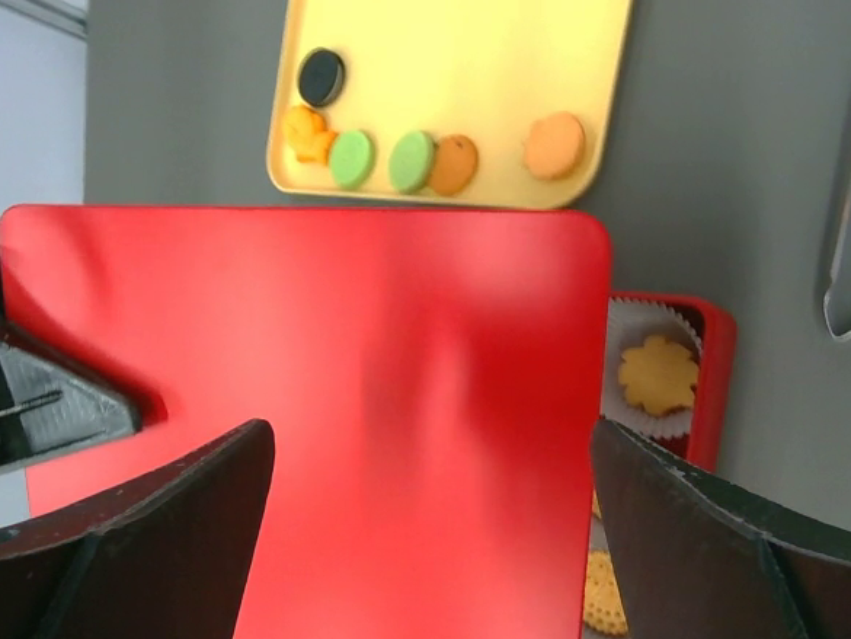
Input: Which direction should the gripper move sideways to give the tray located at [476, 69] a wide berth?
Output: Left
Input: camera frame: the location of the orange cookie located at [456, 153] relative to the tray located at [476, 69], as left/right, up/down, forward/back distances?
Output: Left 0.014 m, then down 0.059 m, then forward 0.000 m
